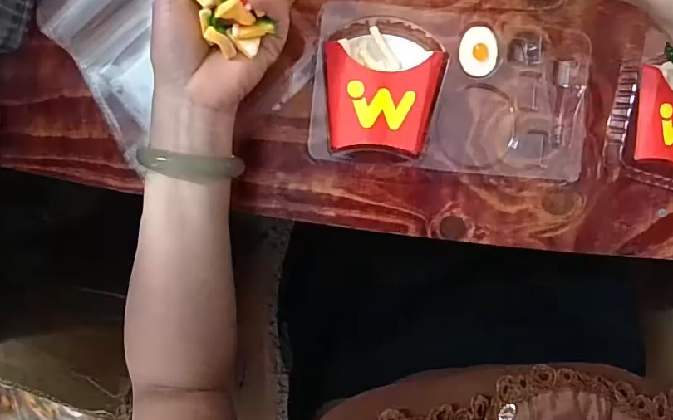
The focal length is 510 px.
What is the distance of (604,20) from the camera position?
343 mm

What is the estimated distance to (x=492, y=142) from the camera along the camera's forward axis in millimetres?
358

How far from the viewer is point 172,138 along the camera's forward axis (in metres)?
0.298

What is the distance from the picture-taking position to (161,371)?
32.6 centimetres

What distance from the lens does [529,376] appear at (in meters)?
0.242

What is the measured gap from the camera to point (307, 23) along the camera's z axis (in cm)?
35.7

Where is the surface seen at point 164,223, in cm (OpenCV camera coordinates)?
(-11.0, 1.0, 31.2)

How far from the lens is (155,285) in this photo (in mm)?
321

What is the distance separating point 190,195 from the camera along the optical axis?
0.308 m

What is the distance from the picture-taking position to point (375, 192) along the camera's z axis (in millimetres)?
368
